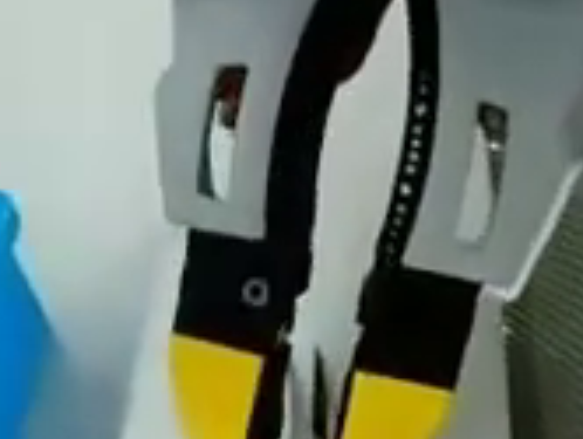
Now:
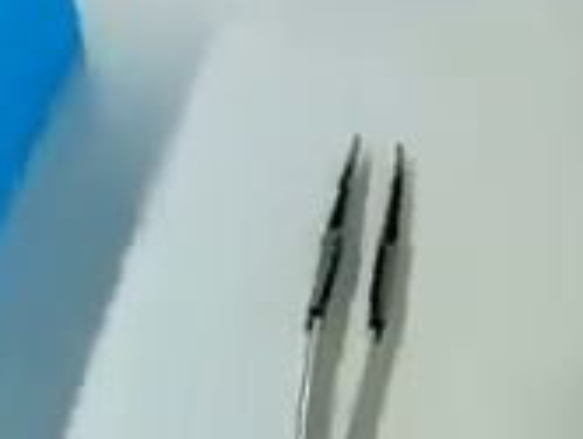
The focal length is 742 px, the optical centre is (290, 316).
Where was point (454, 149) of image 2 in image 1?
hidden
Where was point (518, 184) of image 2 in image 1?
hidden
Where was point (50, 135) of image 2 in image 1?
[36, 405]
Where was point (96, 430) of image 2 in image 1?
out of view
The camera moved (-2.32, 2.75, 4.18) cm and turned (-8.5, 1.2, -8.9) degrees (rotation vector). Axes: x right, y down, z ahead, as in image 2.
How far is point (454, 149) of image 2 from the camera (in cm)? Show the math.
Match in image 1: hidden, so can't triangulate
Estimated depth ≈ 17.2 cm
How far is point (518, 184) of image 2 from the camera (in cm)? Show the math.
Match in image 1: hidden, so can't triangulate
Estimated depth ≈ 16.9 cm
